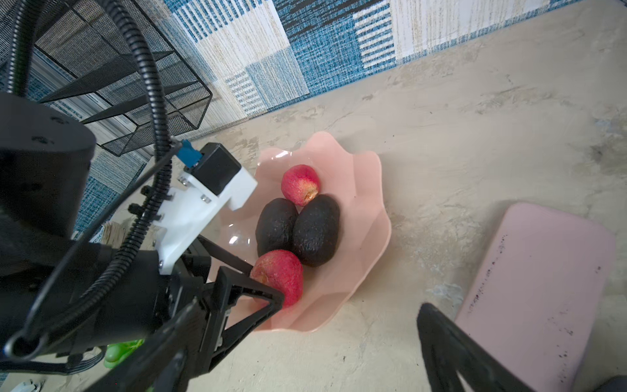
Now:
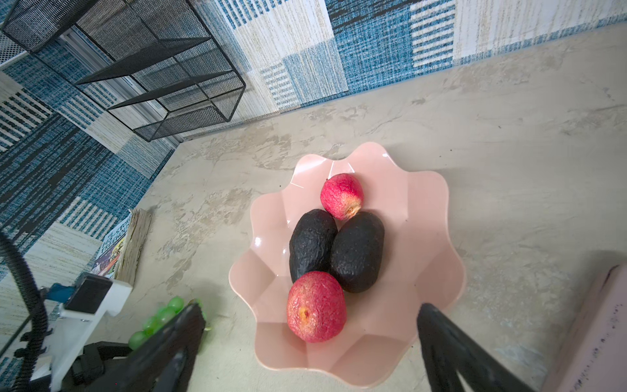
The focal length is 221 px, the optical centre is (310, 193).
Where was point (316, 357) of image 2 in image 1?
[278, 321]
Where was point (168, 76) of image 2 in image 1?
[134, 90]
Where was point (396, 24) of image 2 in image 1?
[343, 31]
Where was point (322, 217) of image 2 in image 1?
[284, 205]
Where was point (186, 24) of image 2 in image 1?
[149, 40]
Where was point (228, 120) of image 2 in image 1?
[197, 128]
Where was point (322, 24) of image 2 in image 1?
[277, 34]
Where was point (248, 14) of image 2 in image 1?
[208, 28]
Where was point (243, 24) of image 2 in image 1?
[204, 37]
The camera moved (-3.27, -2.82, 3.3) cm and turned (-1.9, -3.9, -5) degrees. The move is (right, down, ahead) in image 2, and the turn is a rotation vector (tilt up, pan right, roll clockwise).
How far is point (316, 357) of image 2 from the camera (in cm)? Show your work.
Same point in image 1: (278, 321)
Lens distortion: small, but non-square pixels can throw off triangulation
Depth ~ 20.1 cm
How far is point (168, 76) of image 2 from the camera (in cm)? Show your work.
Same point in image 1: (134, 90)
Lens distortion: small, but non-square pixels can throw off triangulation
Depth ~ 60.4 cm
